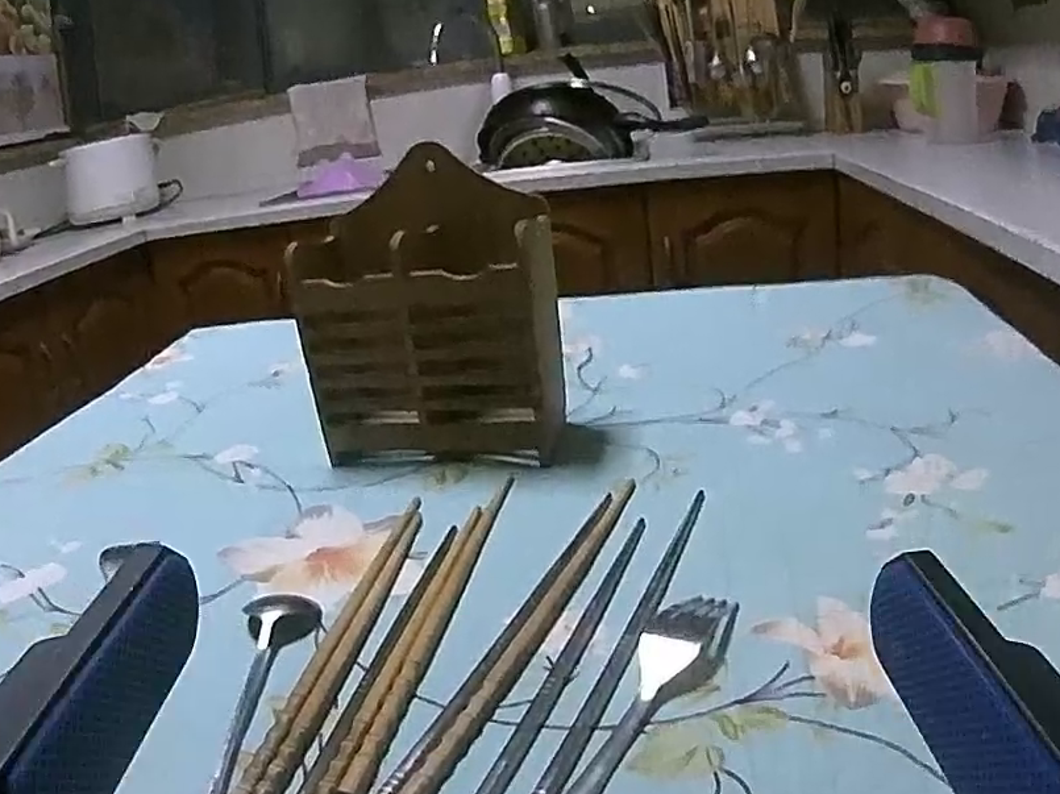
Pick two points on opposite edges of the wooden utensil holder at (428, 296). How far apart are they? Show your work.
Real span ≈ 17.7 cm
Edge pixels: (411, 150), (433, 455)
Span in pixels = √((433 − 411)² + (455 − 150)²) = 306 px
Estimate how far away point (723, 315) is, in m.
0.640
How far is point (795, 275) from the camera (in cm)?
136.3
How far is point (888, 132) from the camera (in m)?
1.581
